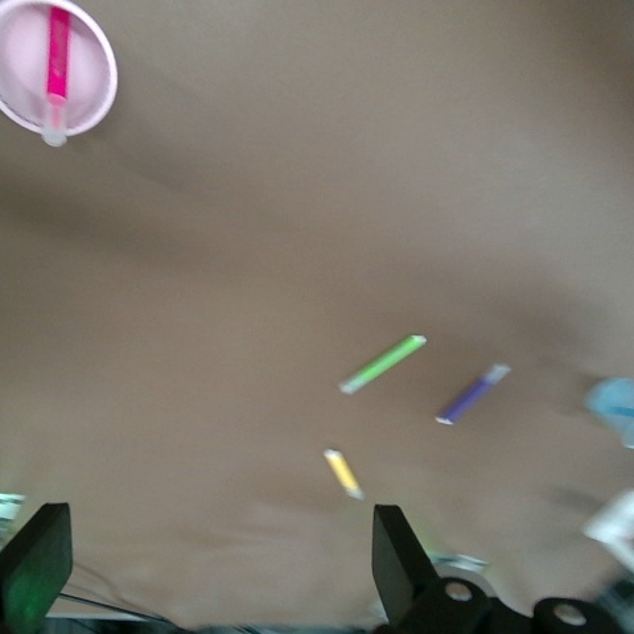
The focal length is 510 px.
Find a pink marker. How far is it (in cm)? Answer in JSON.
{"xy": [54, 135], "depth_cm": 37.1}
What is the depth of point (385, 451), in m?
0.844
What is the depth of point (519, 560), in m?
1.215
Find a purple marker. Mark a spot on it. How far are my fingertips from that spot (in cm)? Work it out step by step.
Where the fingertips would meet: at (224, 516), depth ~ 16.4 cm
Purple marker: at (494, 375), depth ~ 81.3 cm
Forward = object depth - fingertip depth = 81.3 - 16.4 = 64.9 cm
Right of the fingertips ~ 39.0 cm
Down from the fingertips ~ 2.2 cm
Total distance = sqrt(forward**2 + right**2 + down**2) = sqrt(64.9**2 + 39.0**2 + 2.2**2) = 75.7 cm
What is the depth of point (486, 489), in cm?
99.8
